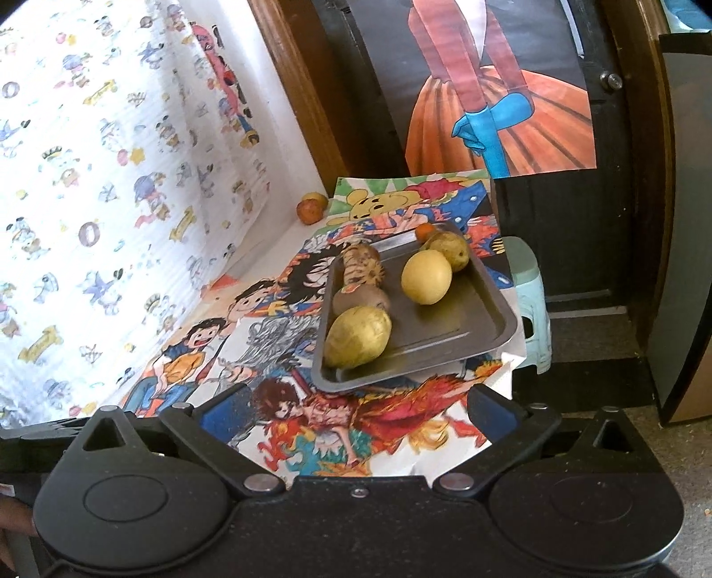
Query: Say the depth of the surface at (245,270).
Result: around 26.0 inches
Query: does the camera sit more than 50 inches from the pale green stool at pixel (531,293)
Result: nope
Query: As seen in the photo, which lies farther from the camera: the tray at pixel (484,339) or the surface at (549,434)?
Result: the tray at pixel (484,339)
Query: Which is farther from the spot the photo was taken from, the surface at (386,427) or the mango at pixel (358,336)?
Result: the mango at pixel (358,336)
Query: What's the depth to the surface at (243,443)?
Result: around 10.4 inches
